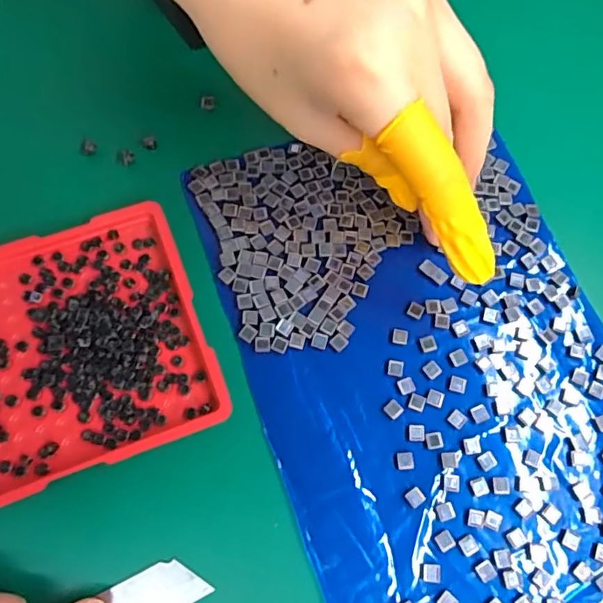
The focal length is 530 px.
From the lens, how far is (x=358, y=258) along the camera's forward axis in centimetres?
23.4

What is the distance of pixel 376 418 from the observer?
211 millimetres

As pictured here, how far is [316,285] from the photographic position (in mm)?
229

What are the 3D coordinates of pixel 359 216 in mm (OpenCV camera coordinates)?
(26, -38, 240)

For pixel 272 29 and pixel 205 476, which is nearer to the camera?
pixel 272 29

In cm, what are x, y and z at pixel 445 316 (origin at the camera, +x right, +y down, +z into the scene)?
(6.1, 0.7, 22.4)

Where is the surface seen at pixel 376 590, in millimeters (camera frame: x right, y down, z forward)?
(27, 105, 188)

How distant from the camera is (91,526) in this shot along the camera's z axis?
196mm

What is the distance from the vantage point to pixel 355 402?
213 mm

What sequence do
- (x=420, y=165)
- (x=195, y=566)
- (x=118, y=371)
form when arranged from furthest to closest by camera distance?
(x=118, y=371) > (x=195, y=566) > (x=420, y=165)

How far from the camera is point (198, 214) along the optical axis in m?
0.241

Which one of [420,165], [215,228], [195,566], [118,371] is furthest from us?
[215,228]

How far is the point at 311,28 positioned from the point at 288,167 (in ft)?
0.282

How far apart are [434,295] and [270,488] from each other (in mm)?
105

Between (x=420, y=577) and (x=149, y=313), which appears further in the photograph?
(x=149, y=313)

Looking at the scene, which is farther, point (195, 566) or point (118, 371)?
point (118, 371)

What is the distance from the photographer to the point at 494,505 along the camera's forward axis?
19.9 cm

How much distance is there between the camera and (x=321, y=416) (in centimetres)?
21.1

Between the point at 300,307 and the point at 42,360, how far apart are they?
10.5 centimetres

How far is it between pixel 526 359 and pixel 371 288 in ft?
0.232

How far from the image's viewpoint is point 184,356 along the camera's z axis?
8.52 inches

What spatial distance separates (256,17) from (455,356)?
0.144m

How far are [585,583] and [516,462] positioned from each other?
4.8 centimetres
